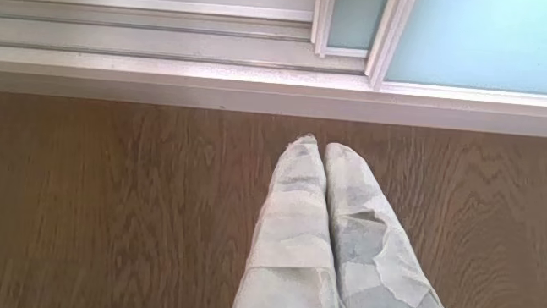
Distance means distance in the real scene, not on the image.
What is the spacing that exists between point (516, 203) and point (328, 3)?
353 mm

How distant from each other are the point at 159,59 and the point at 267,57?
13.4 centimetres

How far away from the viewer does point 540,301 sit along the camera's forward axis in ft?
2.141

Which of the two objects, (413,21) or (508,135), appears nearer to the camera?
(413,21)

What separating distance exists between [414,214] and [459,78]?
0.575ft

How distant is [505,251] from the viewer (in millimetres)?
671

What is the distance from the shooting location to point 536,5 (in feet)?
1.648

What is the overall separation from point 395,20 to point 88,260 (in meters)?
0.448

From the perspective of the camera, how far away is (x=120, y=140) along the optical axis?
71.2 cm

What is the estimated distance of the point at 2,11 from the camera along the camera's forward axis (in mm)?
697

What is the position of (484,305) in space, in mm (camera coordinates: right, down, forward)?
(256, 184, 649)

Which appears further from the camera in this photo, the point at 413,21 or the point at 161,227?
the point at 161,227

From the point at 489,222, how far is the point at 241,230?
1.028 ft

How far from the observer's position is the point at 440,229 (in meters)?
0.678

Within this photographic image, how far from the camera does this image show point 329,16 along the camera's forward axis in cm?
60.6

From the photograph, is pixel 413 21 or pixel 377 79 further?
pixel 377 79

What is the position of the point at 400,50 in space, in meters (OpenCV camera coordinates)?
(0.135, -0.110, 0.589)

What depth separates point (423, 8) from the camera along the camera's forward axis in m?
0.520

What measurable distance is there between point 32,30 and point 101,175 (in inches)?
7.88

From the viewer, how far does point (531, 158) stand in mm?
711

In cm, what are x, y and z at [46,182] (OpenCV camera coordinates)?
(-29.1, 3.7, 69.1)
